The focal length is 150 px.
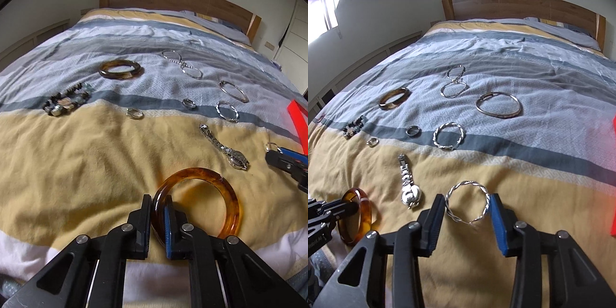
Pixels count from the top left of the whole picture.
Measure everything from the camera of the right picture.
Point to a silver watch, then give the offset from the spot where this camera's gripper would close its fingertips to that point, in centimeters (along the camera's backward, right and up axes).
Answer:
(409, 187), offset (-2.1, -6.4, 0.6)

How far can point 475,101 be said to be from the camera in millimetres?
221

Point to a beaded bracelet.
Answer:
[353, 126]

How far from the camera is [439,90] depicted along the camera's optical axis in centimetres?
26.2

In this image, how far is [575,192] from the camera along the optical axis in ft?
0.368

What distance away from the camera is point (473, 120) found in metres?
0.193

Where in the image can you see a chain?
[454,81]

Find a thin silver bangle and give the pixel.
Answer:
(498,105)

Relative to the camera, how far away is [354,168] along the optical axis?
6.97 inches

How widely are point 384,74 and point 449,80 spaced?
1.139ft

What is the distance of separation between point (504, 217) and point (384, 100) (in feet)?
1.120

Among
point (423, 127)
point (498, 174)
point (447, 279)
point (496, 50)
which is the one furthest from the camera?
point (496, 50)

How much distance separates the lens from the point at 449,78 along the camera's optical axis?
29.1 centimetres

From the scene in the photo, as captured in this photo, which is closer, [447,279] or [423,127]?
[447,279]

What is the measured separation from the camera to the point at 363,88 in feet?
1.329

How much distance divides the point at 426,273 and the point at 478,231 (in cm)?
5.8

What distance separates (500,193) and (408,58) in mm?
665

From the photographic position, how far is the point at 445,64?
1.172 feet

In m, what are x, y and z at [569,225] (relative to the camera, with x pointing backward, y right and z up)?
(-0.095, 0.098, -0.066)

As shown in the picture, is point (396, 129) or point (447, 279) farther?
point (396, 129)

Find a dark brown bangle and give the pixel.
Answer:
[393, 101]

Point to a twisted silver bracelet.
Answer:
(467, 201)

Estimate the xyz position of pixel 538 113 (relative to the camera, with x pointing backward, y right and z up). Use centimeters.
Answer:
(-18.7, 11.2, 6.1)
